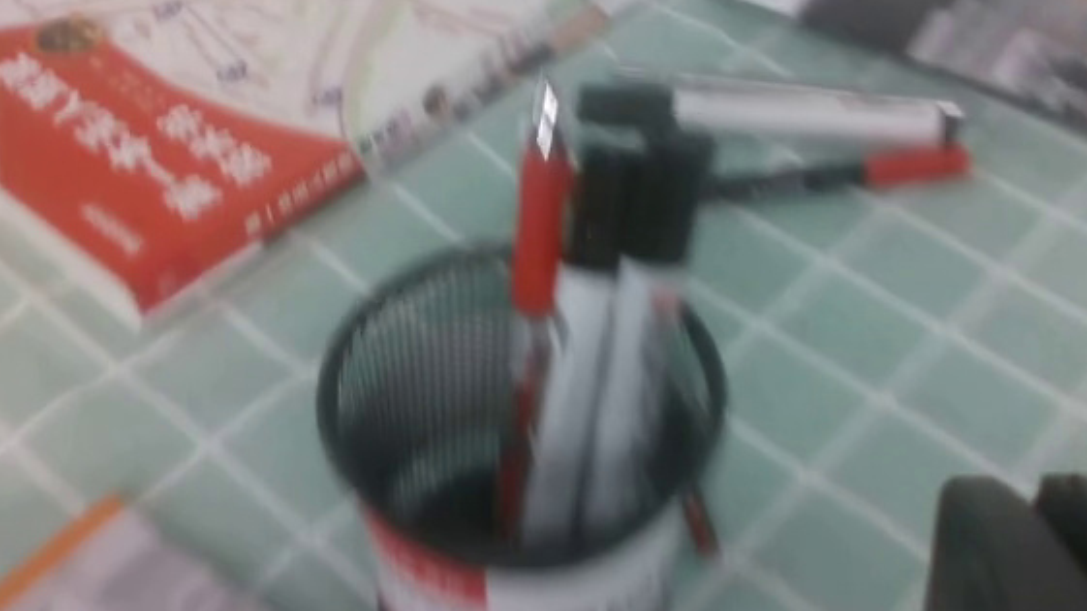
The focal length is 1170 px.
The width across the pen near (x=632, y=103) works out to 2 centimeters.
Judging from the image, the pen near (x=632, y=103) is about 15 centimeters long.
Measured from the camera, the pen near (x=632, y=103) is 47 centimeters away.
